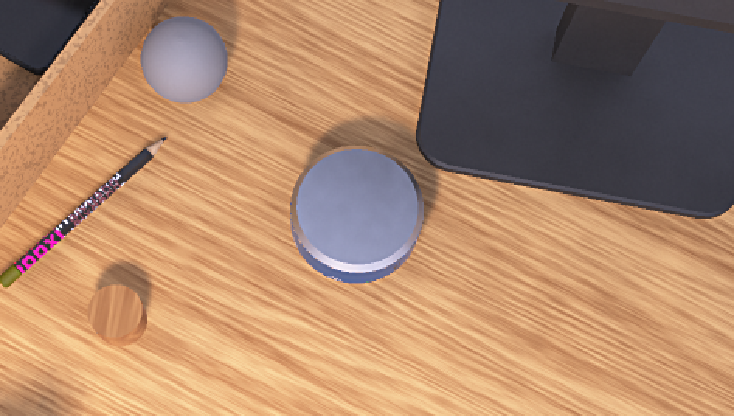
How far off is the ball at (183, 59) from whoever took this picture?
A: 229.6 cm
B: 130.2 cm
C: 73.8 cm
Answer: C
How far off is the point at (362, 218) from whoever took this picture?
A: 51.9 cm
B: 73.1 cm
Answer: B
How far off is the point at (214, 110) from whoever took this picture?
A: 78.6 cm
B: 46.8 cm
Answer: A
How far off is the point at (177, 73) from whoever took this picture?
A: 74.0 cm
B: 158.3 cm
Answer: A
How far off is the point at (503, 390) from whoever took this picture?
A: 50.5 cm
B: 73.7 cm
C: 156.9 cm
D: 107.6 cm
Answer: B
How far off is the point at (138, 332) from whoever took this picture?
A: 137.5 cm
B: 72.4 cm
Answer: B
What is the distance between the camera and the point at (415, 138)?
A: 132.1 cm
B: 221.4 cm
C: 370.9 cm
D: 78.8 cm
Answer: D
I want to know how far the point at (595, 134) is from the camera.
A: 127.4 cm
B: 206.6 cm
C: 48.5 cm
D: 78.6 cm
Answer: D
